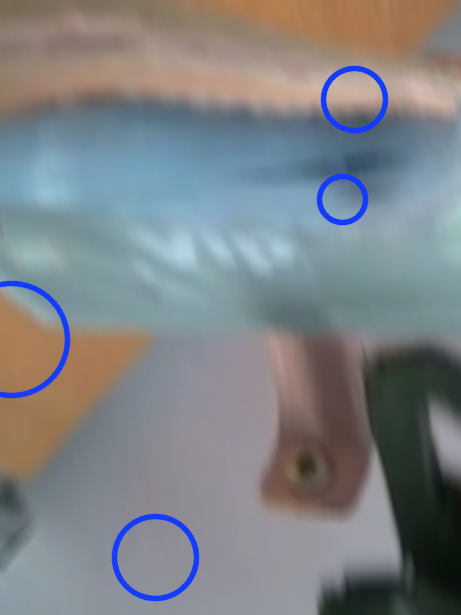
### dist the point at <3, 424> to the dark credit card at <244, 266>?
60.1 cm

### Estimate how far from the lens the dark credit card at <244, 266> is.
14.1 cm

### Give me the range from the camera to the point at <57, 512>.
83.5 cm

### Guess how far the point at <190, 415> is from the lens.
82.0 cm

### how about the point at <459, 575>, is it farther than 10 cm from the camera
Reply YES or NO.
YES

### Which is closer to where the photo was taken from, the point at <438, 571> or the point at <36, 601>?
The point at <438, 571>

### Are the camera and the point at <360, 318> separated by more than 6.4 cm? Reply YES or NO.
YES

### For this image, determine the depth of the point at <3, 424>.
71.1 cm

